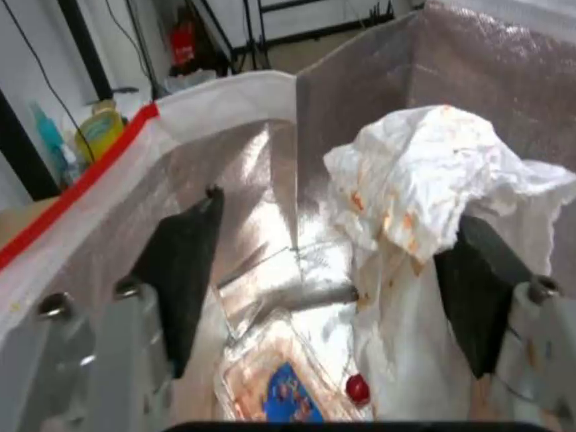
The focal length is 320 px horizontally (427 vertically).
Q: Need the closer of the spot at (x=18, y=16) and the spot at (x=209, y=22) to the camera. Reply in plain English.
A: Of the spot at (x=18, y=16) and the spot at (x=209, y=22), the lower depth value goes to the spot at (x=18, y=16).
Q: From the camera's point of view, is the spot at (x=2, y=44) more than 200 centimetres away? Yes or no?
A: no
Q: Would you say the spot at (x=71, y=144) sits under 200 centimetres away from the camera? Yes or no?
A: yes
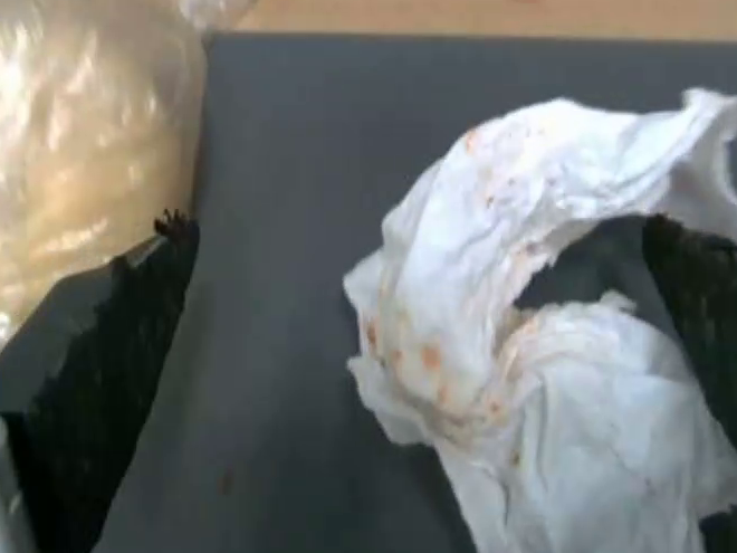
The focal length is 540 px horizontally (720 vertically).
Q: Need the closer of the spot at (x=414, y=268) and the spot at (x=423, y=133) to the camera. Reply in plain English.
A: Of the spot at (x=414, y=268) and the spot at (x=423, y=133), the lower depth value goes to the spot at (x=414, y=268).
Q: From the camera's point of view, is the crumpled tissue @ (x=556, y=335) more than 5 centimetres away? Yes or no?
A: yes
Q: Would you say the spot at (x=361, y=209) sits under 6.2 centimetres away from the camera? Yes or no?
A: no
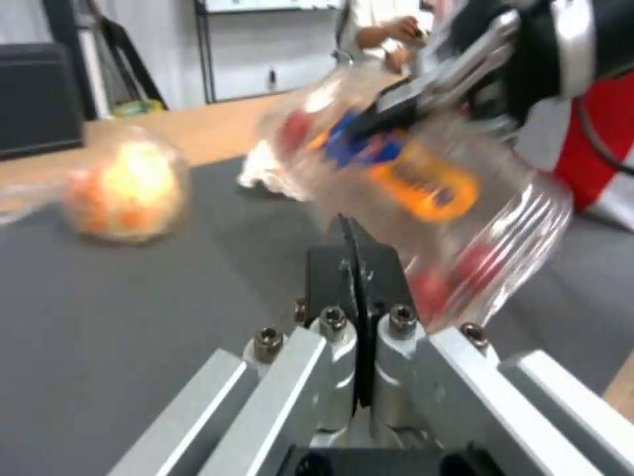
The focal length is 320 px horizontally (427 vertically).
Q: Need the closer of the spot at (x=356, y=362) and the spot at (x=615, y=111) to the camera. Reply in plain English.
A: Of the spot at (x=356, y=362) and the spot at (x=615, y=111), the lower depth value goes to the spot at (x=356, y=362).
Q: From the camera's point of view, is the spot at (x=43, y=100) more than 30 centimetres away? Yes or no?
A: yes
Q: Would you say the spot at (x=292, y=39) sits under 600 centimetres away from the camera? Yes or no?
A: yes
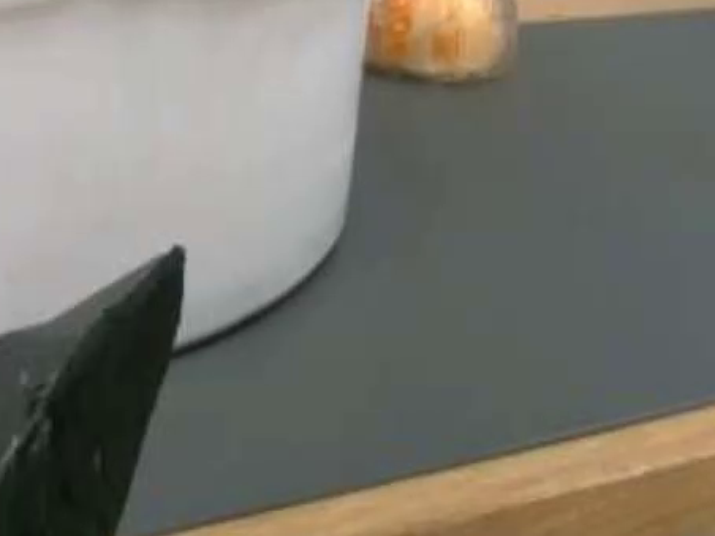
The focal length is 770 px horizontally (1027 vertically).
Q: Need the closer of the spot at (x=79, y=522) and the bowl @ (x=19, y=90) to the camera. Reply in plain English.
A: Of the spot at (x=79, y=522) and the bowl @ (x=19, y=90), the lower depth value goes to the spot at (x=79, y=522).
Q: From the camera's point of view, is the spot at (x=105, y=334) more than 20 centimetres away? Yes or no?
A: no
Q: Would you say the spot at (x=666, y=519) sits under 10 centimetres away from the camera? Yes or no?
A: no
